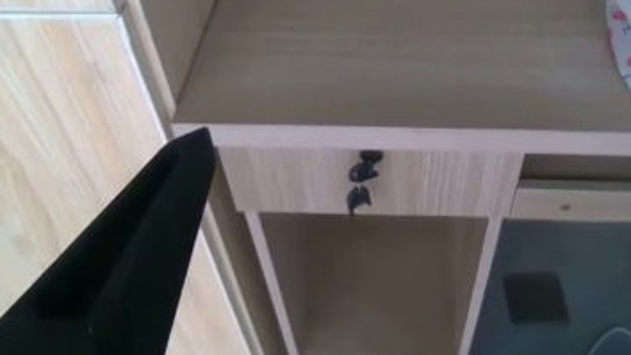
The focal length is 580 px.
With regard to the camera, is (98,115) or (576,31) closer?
(98,115)

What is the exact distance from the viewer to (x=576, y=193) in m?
0.527

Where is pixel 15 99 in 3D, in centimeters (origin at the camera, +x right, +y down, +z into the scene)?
(-23.1, -6.1, 48.3)

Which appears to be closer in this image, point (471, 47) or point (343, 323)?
point (471, 47)

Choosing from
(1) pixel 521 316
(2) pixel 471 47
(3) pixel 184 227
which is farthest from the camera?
(1) pixel 521 316

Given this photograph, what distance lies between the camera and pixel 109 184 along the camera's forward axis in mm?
553

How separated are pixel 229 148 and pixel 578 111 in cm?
29.9

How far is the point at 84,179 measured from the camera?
55.1 cm

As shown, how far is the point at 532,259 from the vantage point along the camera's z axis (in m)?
1.067

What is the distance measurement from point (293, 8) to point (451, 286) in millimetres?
557

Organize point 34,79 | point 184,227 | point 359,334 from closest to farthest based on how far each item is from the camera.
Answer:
point 184,227
point 34,79
point 359,334

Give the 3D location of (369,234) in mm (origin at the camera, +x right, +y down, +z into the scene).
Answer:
(98, 101, 1016)

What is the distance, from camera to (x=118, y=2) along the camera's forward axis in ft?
1.357

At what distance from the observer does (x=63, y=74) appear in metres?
0.458

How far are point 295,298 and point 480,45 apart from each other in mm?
458

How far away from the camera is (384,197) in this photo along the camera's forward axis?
550mm

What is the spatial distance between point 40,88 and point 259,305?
0.412m

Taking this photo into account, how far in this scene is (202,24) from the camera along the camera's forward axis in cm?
55.4

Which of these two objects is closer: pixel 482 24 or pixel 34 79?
pixel 34 79

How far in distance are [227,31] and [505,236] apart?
0.754m

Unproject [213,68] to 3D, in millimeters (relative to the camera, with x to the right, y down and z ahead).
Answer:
(-88, -96, 531)

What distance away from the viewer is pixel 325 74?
0.516 m

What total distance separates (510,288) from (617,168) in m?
0.563
